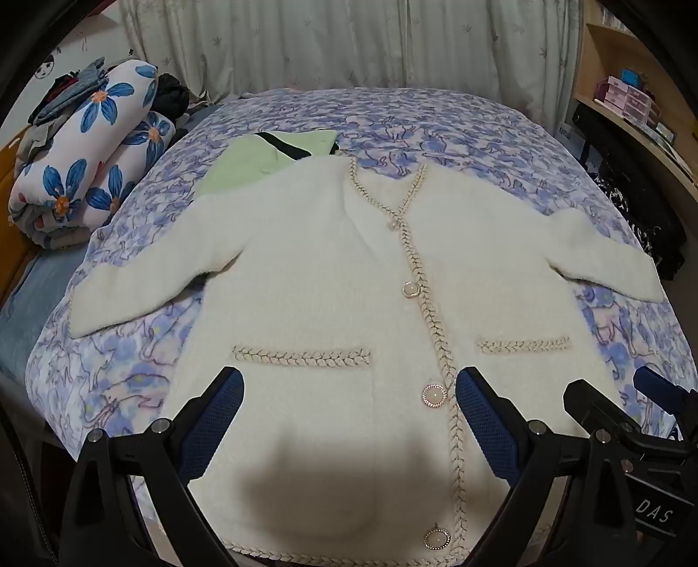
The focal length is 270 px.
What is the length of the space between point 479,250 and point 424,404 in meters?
0.249

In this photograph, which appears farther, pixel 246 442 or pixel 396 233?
pixel 396 233

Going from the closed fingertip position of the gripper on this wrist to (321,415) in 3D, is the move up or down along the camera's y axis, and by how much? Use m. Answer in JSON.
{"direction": "down", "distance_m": 0.071}

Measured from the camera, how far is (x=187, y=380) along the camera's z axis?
246 millimetres

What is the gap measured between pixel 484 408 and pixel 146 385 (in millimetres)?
350

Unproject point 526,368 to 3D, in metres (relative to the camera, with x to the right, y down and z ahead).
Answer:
(0.190, 0.077, 0.231)

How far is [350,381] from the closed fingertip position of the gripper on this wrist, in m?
0.118

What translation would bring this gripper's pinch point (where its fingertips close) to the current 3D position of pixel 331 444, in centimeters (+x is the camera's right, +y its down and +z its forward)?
(-1.3, 9.2, 7.4)

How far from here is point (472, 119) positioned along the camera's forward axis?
701mm

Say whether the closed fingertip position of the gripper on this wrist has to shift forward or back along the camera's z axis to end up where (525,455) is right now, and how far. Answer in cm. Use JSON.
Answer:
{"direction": "back", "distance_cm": 7.7}

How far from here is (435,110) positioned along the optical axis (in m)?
0.746

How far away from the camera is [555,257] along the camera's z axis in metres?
0.332

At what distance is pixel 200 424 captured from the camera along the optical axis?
6.9 cm

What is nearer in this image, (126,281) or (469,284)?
(469,284)

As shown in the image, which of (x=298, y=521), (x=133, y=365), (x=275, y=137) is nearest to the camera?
(x=298, y=521)

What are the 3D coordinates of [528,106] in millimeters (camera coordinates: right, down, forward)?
(884, -927, 836)

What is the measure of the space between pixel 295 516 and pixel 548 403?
0.264m

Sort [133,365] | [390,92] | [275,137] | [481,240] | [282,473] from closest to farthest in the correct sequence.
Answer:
[282,473] → [133,365] → [481,240] → [275,137] → [390,92]

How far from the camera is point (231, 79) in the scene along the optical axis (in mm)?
980

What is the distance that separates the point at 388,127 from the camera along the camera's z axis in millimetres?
636

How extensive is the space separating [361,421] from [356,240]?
0.240 m

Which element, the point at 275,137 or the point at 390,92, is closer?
the point at 275,137

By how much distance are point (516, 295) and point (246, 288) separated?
0.356 m

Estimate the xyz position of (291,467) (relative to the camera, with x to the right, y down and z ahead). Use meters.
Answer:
(-0.048, 0.148, 0.194)

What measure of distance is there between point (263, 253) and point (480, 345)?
30.1 centimetres

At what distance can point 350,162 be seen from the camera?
48.9cm

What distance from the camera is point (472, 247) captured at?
0.358 meters
